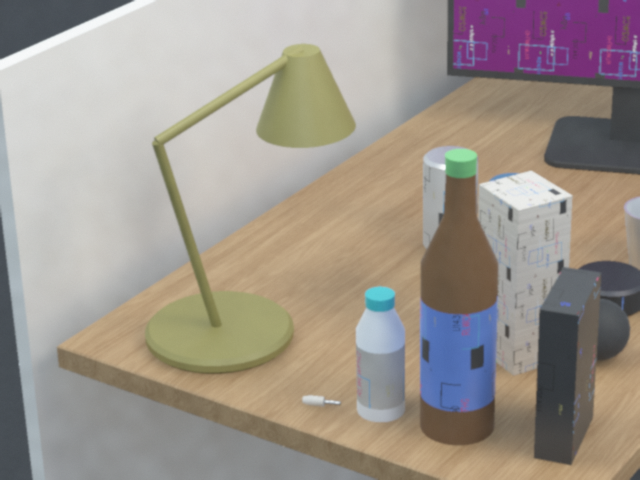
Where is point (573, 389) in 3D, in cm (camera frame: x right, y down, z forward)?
(24.3, 14.3, 163.3)

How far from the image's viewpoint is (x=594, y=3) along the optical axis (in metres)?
2.276

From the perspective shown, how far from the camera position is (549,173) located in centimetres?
229.4

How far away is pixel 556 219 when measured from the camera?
5.799 feet

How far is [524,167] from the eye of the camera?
231.3cm

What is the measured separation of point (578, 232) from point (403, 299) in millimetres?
281

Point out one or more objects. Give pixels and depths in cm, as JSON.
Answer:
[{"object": "plug", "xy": [318, 401], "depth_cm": 177.5}, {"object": "bottle", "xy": [458, 316], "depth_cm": 164.2}]

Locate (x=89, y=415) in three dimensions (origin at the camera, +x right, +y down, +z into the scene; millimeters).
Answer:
(-277, 211, 2044)

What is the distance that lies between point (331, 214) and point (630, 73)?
1.517ft

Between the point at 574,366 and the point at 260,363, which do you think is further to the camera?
the point at 260,363

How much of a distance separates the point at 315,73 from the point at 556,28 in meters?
0.598

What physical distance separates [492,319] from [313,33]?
2.368ft

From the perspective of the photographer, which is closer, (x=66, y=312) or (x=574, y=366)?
(x=574, y=366)

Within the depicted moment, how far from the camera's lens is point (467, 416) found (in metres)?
1.694

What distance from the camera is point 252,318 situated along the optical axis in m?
1.916

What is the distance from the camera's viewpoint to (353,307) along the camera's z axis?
197.1 cm

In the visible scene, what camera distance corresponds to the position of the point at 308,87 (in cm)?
181.3

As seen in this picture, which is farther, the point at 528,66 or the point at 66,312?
the point at 528,66
